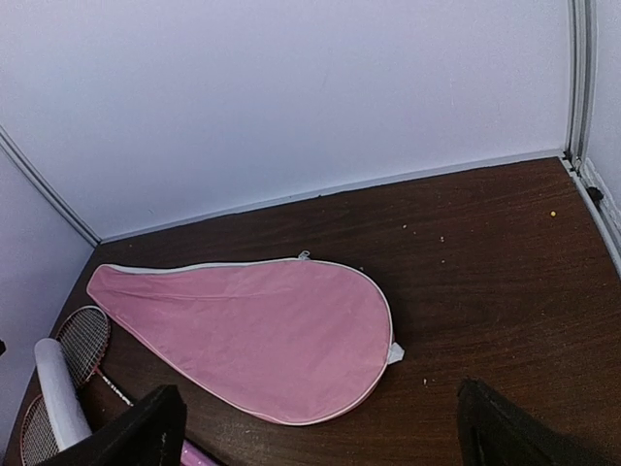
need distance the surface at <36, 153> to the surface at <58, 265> approx. 310mm
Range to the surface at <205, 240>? approx. 602mm
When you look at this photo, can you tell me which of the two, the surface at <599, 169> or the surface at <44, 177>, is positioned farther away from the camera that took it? the surface at <44, 177>
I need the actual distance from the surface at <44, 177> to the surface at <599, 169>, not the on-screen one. approx. 1214mm
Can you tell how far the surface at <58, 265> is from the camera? approx. 715mm
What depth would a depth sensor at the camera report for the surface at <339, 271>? approx. 400mm
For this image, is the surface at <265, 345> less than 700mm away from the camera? yes
